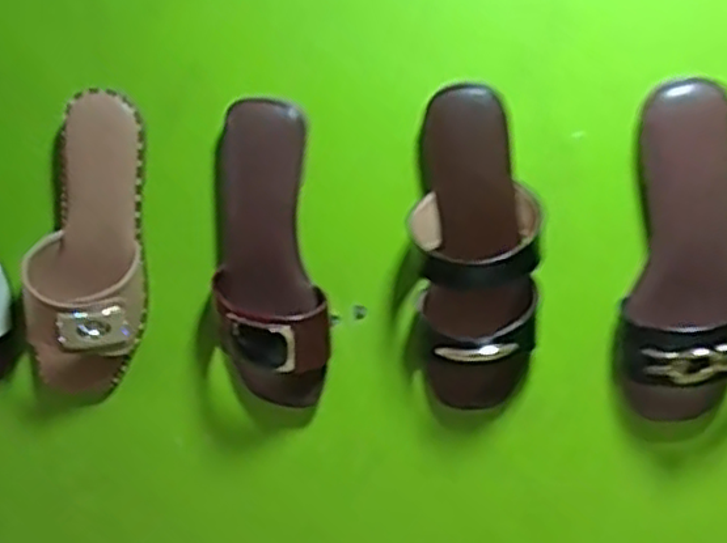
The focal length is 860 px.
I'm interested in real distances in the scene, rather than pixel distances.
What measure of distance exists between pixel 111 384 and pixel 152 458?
8.4 cm

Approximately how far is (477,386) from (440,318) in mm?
76

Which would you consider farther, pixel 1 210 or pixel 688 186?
pixel 1 210

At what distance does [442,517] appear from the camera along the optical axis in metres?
0.721

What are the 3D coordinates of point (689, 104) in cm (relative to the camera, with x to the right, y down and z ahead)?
(21.4, -11.0, 56.8)

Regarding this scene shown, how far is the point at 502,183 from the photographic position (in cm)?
60.1

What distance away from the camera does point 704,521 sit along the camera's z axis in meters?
0.690

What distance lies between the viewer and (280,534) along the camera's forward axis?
734 mm

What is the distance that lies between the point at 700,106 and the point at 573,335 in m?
0.185

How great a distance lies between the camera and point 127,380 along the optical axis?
0.696 m

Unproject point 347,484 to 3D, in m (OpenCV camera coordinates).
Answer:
(-0.013, 0.178, 0.712)

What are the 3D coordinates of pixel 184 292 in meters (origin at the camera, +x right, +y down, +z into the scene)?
(-0.142, 0.017, 0.678)

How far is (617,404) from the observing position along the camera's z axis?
662mm

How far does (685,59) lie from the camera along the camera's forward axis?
1.906 ft

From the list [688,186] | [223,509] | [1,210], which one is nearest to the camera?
[688,186]

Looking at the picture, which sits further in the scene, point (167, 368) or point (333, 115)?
point (167, 368)

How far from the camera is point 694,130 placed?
1.870 feet

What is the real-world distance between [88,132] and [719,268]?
0.443 metres

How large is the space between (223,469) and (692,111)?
45.9 centimetres

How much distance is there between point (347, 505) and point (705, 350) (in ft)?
1.031

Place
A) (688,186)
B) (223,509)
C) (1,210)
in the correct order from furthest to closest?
(223,509), (1,210), (688,186)

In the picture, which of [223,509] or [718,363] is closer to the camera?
[718,363]

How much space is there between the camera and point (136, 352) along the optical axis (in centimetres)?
68.2
